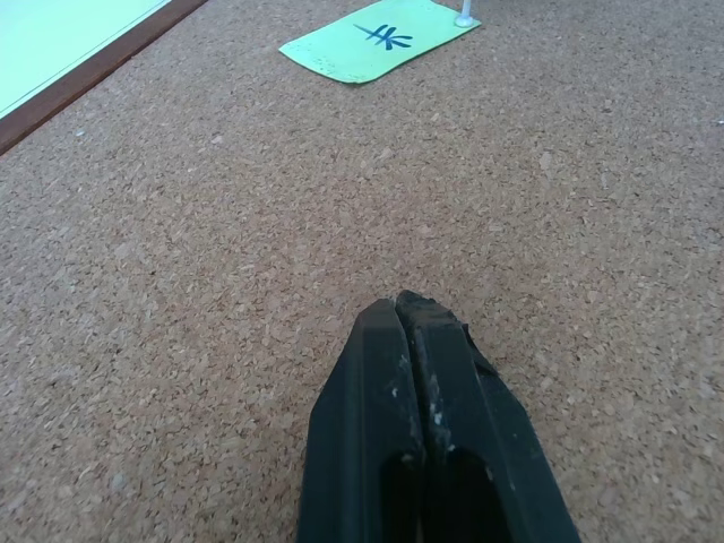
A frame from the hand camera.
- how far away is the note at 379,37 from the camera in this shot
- 19.2 centimeters.
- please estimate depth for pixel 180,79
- 18.7 centimeters.
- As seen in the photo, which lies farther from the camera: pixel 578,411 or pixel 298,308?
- Pixel 298,308.
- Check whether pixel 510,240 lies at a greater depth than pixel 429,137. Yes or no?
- No.
